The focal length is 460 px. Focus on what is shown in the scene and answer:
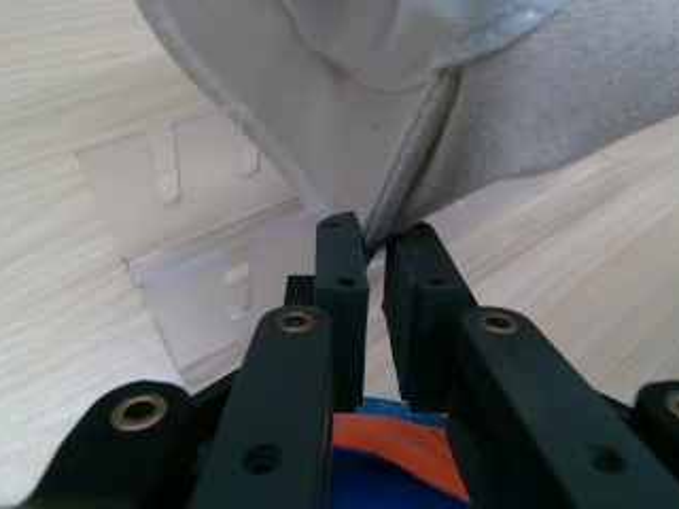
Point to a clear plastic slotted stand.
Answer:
(200, 249)

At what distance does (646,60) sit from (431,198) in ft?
0.15

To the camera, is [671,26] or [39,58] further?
[39,58]

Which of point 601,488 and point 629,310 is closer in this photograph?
point 601,488

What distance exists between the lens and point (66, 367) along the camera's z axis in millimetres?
183

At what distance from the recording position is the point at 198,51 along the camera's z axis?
17.5 centimetres

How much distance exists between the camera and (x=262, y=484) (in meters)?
0.05

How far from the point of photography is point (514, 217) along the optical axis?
0.855 feet

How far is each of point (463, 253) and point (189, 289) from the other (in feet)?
0.45

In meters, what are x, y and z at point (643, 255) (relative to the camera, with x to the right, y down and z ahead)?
(0.170, 0.001, 0.255)

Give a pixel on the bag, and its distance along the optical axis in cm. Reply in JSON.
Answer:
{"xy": [552, 88], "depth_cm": 8.6}

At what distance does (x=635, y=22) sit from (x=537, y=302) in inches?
6.61

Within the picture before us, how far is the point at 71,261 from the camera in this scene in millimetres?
211

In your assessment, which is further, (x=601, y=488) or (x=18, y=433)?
(x=18, y=433)

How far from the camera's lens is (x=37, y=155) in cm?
24.7

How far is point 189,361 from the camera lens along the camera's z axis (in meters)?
0.19

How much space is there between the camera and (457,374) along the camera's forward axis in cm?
8.2

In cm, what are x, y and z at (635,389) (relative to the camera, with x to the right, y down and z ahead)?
(13.3, 6.1, 20.5)

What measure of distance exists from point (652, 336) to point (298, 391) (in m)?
0.23
